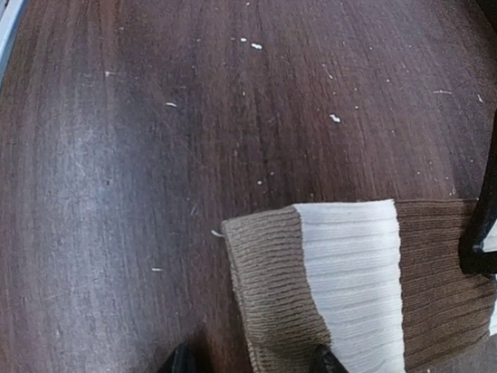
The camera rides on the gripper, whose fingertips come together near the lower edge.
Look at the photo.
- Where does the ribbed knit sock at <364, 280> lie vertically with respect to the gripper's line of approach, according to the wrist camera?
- up 1.2 cm
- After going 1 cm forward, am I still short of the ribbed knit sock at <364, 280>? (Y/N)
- Y
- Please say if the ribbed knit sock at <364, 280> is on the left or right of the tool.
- right
